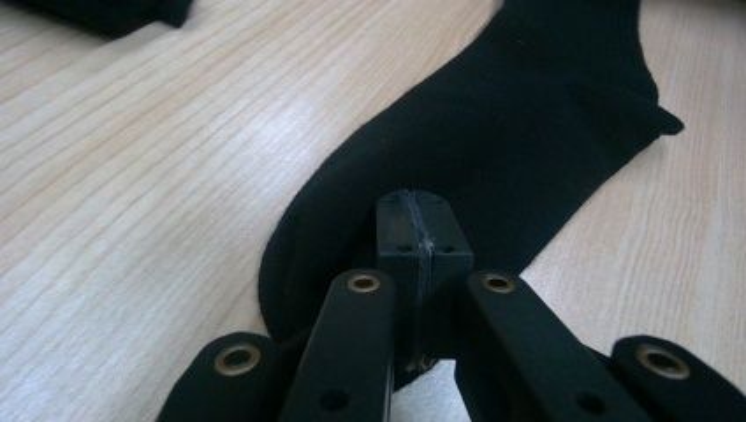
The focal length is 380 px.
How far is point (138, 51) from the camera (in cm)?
12.9
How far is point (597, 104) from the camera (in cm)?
15.7
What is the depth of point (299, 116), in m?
0.130
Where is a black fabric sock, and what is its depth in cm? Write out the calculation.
Location: (509, 136)
Endpoints: (398, 102), (533, 258)
Apparent size = sqrt((533 - 398)**2 + (258 - 102)**2) = 206 px
True size ~ 7.1 cm
Depth = focal length * true size / apparent size = 380 * 7.1 / 206 = 13.1 cm
